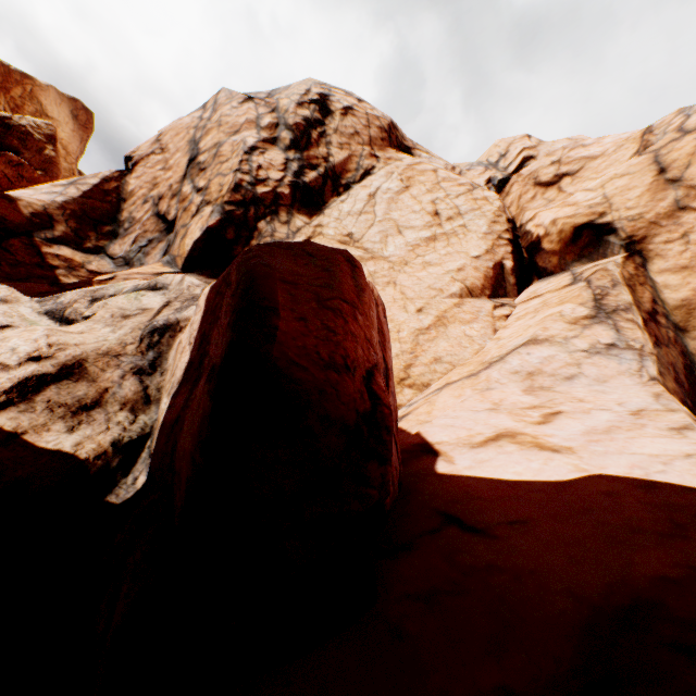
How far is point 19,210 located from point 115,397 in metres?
18.5

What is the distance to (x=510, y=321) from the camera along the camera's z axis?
38.8 feet

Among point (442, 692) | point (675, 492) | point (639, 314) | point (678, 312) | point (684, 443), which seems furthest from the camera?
point (678, 312)

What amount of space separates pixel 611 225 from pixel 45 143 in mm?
55626

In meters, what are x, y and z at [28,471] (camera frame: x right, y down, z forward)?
(-3.52, 1.36, 3.84)

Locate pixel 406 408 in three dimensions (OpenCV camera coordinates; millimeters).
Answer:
(1550, 1608, 9273)

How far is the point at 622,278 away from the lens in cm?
1067

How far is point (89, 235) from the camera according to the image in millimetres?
19344

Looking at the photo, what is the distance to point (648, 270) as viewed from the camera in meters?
11.3

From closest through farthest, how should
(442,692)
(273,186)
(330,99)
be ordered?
(442,692)
(273,186)
(330,99)

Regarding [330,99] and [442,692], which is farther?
[330,99]

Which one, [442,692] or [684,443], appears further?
[684,443]

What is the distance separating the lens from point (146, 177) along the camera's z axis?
70.6ft

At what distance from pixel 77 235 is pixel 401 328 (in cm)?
1882

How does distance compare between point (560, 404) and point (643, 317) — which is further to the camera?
point (643, 317)

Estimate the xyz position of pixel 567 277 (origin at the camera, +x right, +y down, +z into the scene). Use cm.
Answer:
(788, -252, 1252)

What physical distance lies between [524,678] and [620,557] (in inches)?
53.8

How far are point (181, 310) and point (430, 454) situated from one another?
16.1ft

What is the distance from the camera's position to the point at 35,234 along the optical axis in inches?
666

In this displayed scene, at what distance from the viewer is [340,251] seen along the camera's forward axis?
4.12 metres

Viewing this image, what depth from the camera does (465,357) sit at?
1066 cm

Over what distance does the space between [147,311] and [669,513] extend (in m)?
7.64

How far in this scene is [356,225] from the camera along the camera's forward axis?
17484 mm
